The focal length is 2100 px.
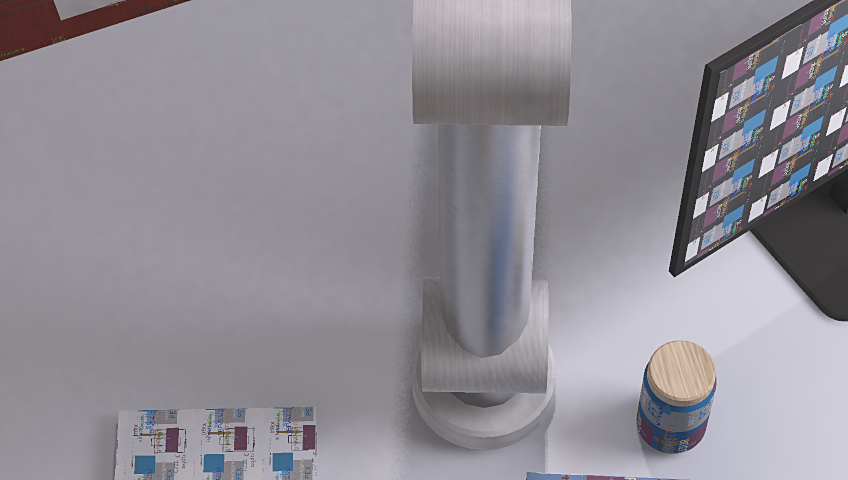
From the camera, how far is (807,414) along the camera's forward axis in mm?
1901

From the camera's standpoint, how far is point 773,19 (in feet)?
6.961

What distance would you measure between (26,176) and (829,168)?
76.9 centimetres

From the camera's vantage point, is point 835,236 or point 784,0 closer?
point 835,236

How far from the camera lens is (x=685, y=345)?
1.814 m

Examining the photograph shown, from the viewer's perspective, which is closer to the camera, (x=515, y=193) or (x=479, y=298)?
(x=515, y=193)

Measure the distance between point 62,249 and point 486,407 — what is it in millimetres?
443

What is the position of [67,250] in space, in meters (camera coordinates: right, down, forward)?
(-0.340, 0.010, 1.999)

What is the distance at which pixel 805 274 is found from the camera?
196.2 centimetres

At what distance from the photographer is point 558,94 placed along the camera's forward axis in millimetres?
1432

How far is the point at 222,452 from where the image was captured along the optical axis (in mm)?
1874

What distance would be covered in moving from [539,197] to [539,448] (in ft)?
0.867

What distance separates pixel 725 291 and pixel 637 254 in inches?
3.54

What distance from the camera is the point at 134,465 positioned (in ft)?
6.131

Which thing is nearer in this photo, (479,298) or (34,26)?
(479,298)

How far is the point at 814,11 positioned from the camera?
5.181ft

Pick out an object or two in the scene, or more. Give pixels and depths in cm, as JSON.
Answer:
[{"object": "jar", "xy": [676, 397], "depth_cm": 178.9}]

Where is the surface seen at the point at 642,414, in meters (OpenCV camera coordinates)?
(0.193, 0.154, 1.854)
